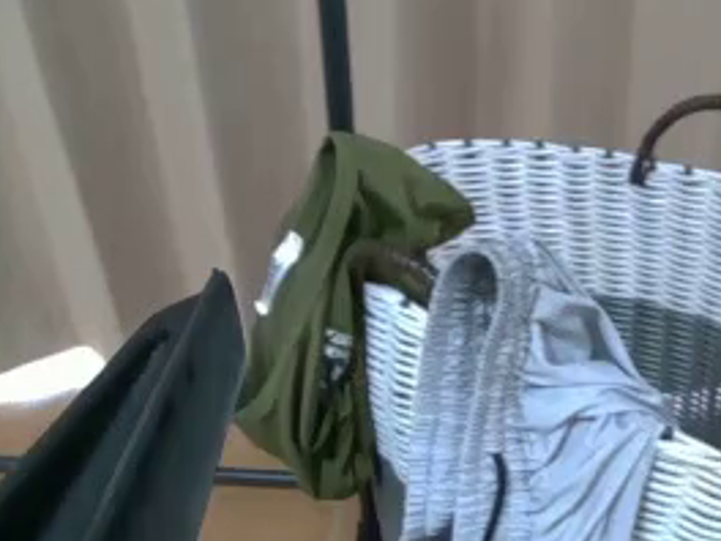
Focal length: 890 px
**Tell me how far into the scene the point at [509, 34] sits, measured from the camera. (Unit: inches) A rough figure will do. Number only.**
37

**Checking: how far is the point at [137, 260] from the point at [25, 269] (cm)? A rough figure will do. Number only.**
14

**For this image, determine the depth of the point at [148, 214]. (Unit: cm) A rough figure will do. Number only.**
108

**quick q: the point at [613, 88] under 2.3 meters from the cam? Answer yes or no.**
yes

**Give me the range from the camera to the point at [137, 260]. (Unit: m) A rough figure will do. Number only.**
1.11

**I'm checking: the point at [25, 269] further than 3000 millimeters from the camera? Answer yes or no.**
no

